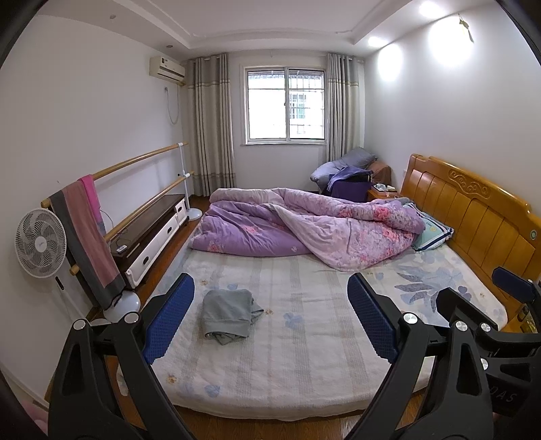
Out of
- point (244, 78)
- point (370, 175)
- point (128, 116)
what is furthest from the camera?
point (244, 78)

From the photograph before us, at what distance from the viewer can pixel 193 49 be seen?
2.350 m

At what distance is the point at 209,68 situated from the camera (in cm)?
279.3

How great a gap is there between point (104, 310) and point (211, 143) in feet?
9.862

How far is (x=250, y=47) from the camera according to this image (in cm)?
263.9

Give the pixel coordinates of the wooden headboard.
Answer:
(473,210)

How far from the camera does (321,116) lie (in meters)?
3.314

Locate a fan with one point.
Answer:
[41, 244]

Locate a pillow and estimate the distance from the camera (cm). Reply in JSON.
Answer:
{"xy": [433, 234], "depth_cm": 124.7}

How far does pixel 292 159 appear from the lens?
3.513m

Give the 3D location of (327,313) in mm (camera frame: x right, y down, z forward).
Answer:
(268, 448, 879)

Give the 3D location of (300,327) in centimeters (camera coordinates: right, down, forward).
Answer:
(13.1, 48.1, 82.0)

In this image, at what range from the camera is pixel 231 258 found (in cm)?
125.8

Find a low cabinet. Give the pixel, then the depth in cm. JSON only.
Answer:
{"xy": [152, 230], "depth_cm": 194.0}

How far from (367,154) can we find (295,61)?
2.060 meters

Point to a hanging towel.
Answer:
[88,234]

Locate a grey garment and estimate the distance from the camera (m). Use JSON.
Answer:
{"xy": [229, 315], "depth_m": 0.816}

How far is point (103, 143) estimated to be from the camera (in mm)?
1433

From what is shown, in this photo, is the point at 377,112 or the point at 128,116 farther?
the point at 377,112

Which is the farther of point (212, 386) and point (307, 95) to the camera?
point (307, 95)

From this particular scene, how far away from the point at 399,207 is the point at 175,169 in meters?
3.182

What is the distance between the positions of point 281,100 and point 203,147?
1.602 meters

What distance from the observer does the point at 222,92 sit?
2966mm
